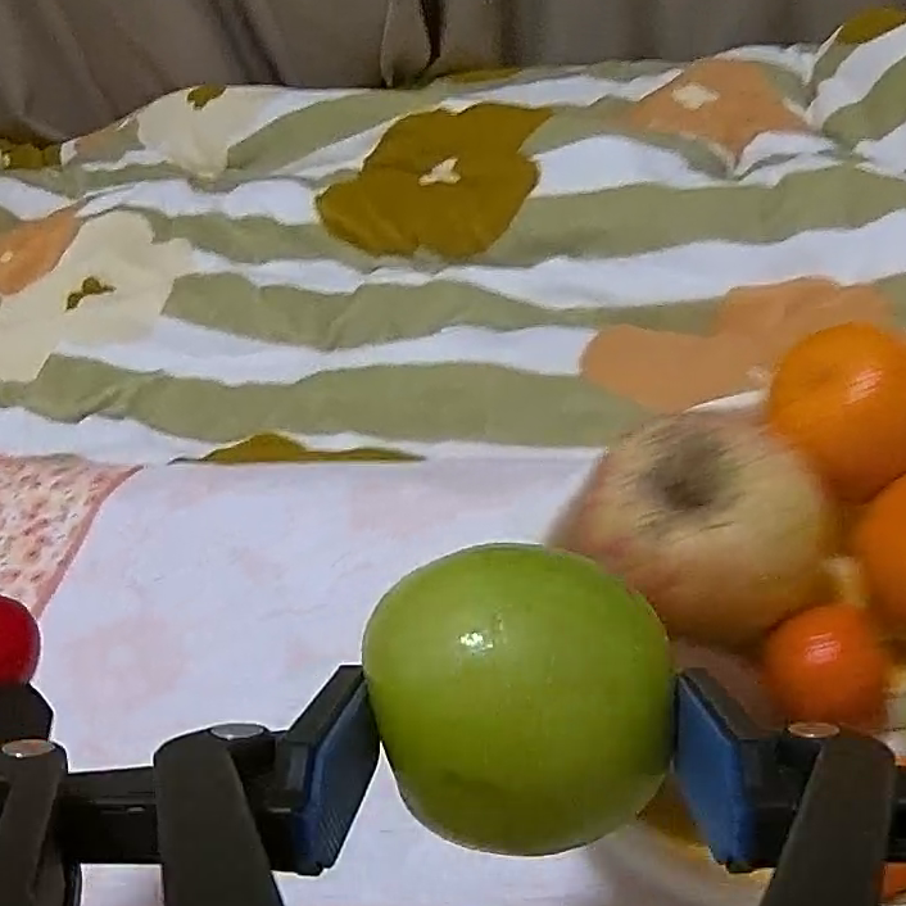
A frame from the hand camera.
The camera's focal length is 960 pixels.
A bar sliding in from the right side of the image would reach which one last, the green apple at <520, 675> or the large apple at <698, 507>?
the green apple
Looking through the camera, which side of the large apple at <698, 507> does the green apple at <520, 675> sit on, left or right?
left
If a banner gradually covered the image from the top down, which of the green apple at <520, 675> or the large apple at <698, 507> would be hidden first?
the large apple
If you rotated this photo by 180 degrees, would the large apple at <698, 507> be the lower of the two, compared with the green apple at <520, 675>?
yes
